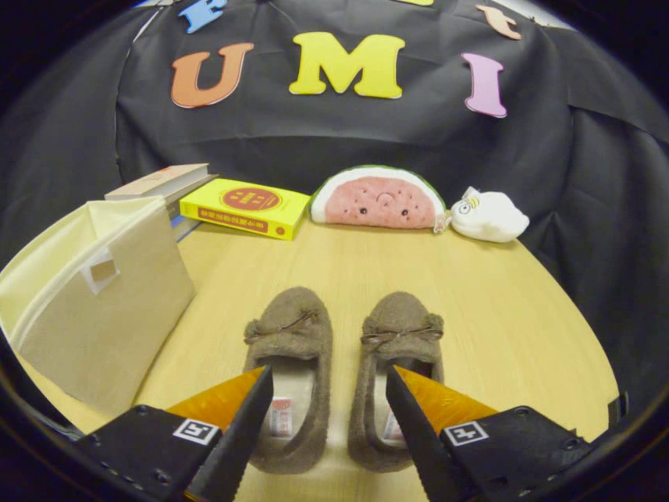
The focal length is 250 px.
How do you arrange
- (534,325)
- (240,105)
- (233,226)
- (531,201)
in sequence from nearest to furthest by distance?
1. (534,325)
2. (233,226)
3. (240,105)
4. (531,201)

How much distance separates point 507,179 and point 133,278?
1040mm

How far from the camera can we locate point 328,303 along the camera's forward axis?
320mm

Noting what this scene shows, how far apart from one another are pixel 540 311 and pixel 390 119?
0.719m

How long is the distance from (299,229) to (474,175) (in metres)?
0.657

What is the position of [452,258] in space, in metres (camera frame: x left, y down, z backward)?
(-0.228, 0.016, -0.452)

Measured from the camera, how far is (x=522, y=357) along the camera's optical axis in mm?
222

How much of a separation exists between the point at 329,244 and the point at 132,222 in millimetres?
345

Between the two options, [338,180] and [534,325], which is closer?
[534,325]

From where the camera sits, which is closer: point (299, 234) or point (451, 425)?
point (451, 425)

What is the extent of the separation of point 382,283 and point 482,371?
205mm

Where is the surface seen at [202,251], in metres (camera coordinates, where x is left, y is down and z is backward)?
(0.242, 0.000, -0.417)

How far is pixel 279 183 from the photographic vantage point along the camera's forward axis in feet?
2.639

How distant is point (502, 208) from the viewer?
0.474 m

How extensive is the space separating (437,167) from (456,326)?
0.665m

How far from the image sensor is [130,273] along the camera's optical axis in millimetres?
178

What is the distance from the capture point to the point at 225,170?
0.776m

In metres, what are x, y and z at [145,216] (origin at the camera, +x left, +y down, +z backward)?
(0.189, -0.041, -0.196)

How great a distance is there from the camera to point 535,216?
0.760m

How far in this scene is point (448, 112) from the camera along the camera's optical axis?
631mm

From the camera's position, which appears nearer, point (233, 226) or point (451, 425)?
point (451, 425)

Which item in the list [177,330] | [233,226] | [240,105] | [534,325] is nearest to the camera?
[177,330]

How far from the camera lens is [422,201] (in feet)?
1.650
